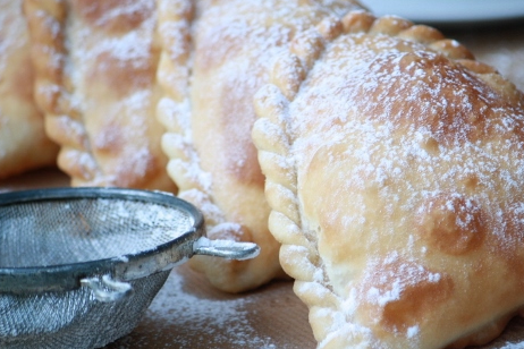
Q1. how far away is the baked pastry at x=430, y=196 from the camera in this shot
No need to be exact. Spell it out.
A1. Thirty-nine centimetres

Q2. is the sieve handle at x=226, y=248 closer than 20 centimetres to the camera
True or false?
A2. False

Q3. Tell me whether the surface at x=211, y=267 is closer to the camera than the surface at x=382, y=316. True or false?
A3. False

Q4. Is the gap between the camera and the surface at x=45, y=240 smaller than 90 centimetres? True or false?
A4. True

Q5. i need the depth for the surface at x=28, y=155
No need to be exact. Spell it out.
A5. Fifty-three centimetres

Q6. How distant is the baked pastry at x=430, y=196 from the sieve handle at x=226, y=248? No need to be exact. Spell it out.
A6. Six centimetres

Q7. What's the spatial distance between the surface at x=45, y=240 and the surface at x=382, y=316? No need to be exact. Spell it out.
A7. Twelve centimetres

